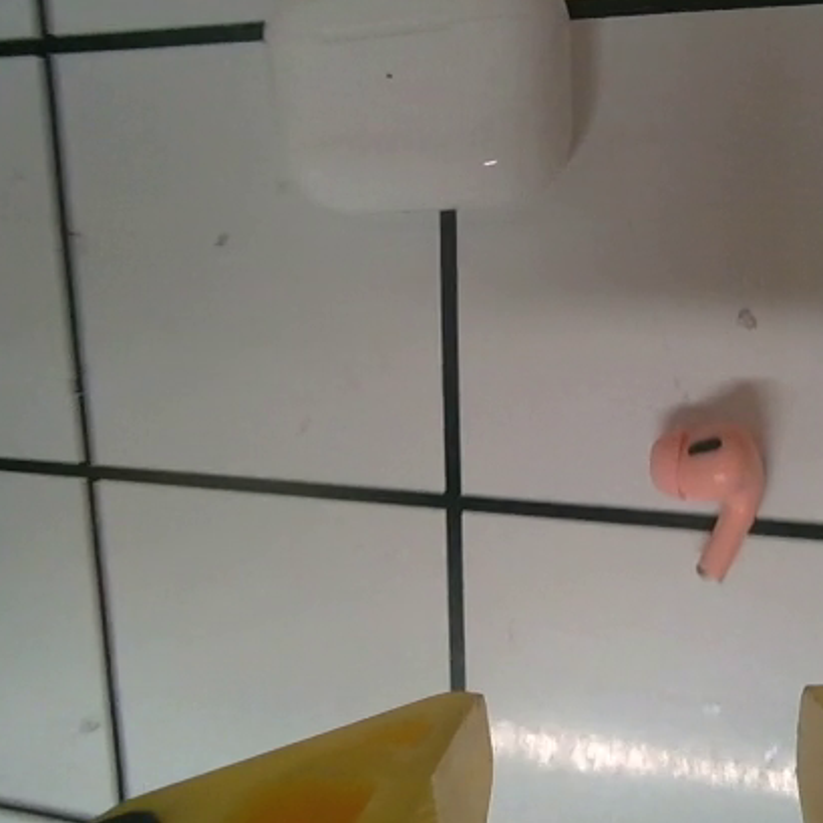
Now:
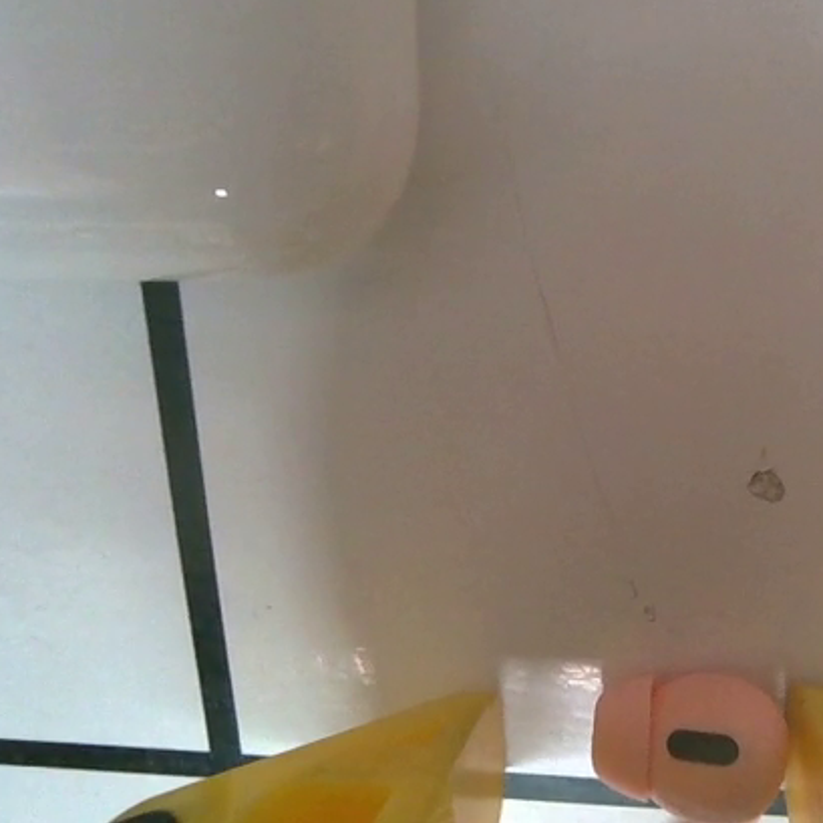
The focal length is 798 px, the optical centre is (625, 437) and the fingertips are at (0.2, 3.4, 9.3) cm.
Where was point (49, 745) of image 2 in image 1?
[359, 490]
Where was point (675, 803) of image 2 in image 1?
[696, 493]
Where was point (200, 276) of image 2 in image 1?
[467, 204]
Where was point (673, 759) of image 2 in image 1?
[692, 456]
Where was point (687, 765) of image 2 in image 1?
[699, 457]
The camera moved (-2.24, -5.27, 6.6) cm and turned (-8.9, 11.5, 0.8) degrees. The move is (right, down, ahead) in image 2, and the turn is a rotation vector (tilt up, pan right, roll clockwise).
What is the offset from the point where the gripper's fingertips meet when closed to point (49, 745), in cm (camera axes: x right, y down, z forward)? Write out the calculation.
Match in image 1: (359, 490)
Lens distortion: small
Without the rotation = (359, 490) rotated by (8.9, -11.5, -0.8) degrees = (165, 370)
Parallax in y = 370 - 745 = -375 px
Pixels from centre = 370 - 437 = -67 px
Depth = (focal length × move down - pixels from centre × move ahead) / parallax = (798 × (-5.27) - (-67) × 6.6) / (-375) = (-4205.46 - (-442.2)) / (-375) = -3763.26 / (-375) = 10.0 cm
Right of the camera = (x - centre x) × depth / focal length = (49 - 625) × 10.0 / 798 = -7.2 cm
Down from the camera = (y - centre y) × depth / focal length = (745 - 437) × 10.0 / 798 = 3.9 cm
From the fingertips = (right, down, depth) - fingertips = (-7.2, 3.9, 10.0) - (0.2, 3.4, 9.3) = (-7.4, 0.5, 0.7) cm
Would the fingertips close on that exact spot? no
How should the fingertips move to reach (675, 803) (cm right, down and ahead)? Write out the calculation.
Match in image 1: (696, 493)
Lens distortion: small
Without the rotation = (696, 493) rotated by (8.9, -11.5, -0.8) degrees = (535, 368)
Parallax in y = 368 - 803 = -435 px
Pixels from centre = 368 - 437 = -69 px
Depth = (focal length × move down - pixels from centre × move ahead) / parallax = (798 × (-5.27) - (-69) × 6.6) / (-435) = (-4205.46 - (-455.4)) / (-435) = -3750.06 / (-435) = 8.6 cm
Right of the camera = (x - centre x) × depth / focal length = (675 - 625) × 8.6 / 798 = 0.5 cm
Down from the camera = (y - centre y) × depth / focal length = (803 - 437) × 8.6 / 798 = 3.9 cm
From the fingertips = (right, down, depth) - fingertips = (0.5, 3.9, 8.6) - (0.2, 3.4, 9.3) = (0.3, 0.5, -0.7) cm
Would the fingertips close on that exact spot? yes
